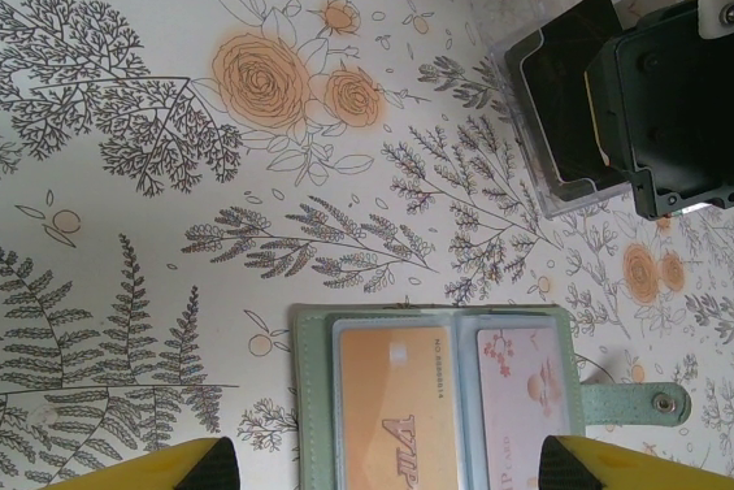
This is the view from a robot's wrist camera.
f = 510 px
If the pale pink card @ (520, 359) were pushed straight away from the tan-orange card @ (395, 371), which way would it move from the camera's view, left or right? -> right
Rotate the picture 90 degrees clockwise. Does the pale pink card @ (520, 359) end up below or above the tan-orange card @ (395, 371)? -> below
